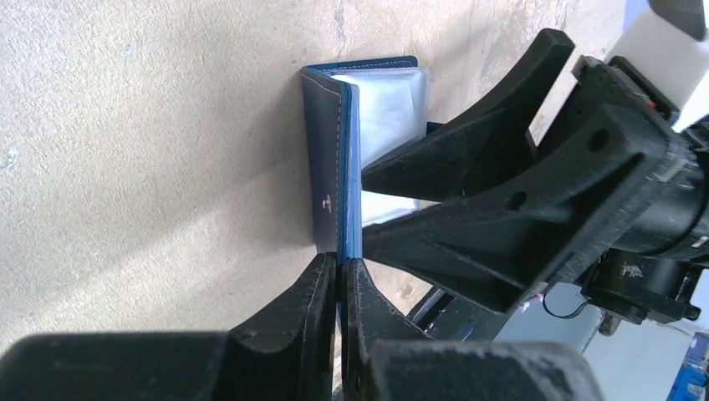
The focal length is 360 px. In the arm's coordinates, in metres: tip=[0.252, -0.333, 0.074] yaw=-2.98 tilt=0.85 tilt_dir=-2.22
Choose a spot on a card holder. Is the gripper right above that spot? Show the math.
Card holder: pixel (355, 91)
Going straight down, the gripper lands at: (269, 221)
Offset right in the picture ≈ 0.005 m
Offset up in the picture ≈ 0.068 m
Picture right, in the arm's axes = (cos(yaw), sin(yaw)) = (cos(-2.98), sin(-2.98)) = (-0.987, -0.161)
Picture up, in the arm's axes = (-sin(yaw), cos(yaw)) = (0.161, -0.987)
Move = offset right × picture right + offset up × picture up = 0.005 × (-0.987, -0.161) + 0.068 × (0.161, -0.987) = (0.006, -0.068) m
New position = tip + move = (0.252, -0.333) + (0.006, -0.068) = (0.258, -0.401) m
Distance to move = √(0.006² + (-0.068)²) = 0.068 m
Lined up (within 0.02 m)? 0.068 ≥ 0.02, so no
